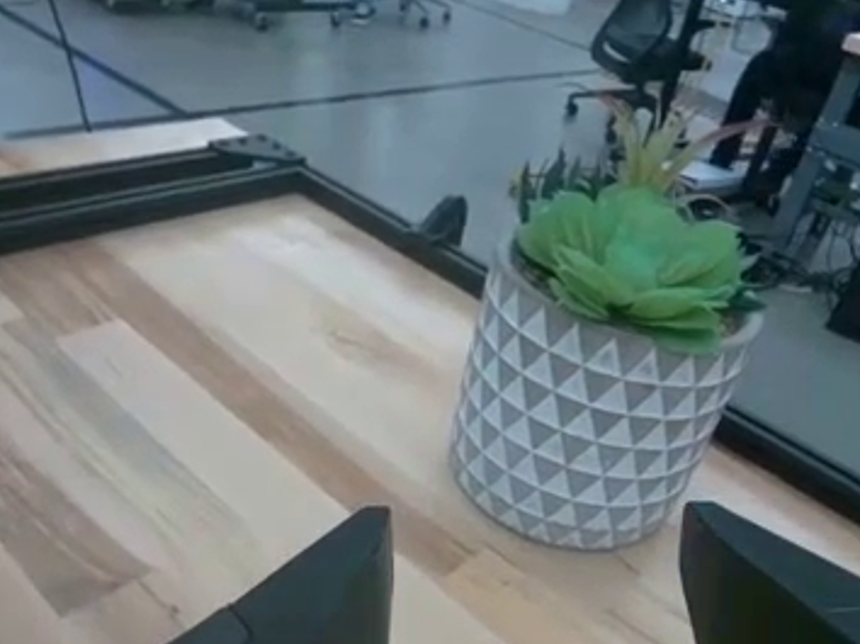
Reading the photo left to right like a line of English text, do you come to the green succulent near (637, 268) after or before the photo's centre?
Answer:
After
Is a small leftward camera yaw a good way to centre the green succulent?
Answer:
No
